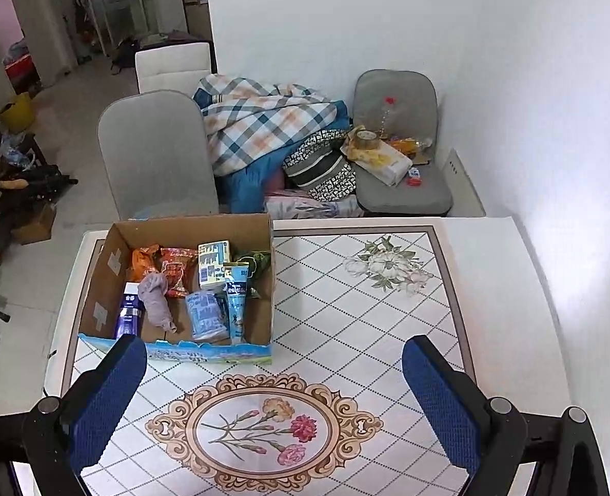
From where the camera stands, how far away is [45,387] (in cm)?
43.6

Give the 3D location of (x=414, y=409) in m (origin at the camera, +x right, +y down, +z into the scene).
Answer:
(0.199, 0.281, 0.484)

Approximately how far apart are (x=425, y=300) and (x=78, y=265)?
77.9 centimetres

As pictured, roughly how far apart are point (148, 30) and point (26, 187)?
2.880m

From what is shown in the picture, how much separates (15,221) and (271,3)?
188.0cm

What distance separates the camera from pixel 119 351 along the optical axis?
8.9cm

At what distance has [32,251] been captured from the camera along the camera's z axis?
1405mm

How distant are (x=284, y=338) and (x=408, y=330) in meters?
0.235

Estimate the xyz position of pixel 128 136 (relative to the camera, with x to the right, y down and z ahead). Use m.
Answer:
(-0.558, -0.361, 0.858)

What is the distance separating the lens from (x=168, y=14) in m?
2.703

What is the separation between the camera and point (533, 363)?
1.730 ft

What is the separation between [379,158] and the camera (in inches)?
45.80

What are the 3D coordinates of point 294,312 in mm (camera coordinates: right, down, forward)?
(-18, 120, 583)

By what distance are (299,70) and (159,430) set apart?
1.251 m

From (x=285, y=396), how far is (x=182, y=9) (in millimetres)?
3960

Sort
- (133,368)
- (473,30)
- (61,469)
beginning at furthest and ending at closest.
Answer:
1. (473,30)
2. (133,368)
3. (61,469)

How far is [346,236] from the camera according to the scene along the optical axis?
0.688 m

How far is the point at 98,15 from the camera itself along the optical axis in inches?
102.32

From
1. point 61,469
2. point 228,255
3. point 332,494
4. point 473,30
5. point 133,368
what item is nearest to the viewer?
point 61,469

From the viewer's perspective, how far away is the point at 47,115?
2.352 m

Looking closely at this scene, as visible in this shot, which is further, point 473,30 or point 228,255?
point 473,30

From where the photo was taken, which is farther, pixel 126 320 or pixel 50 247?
pixel 50 247
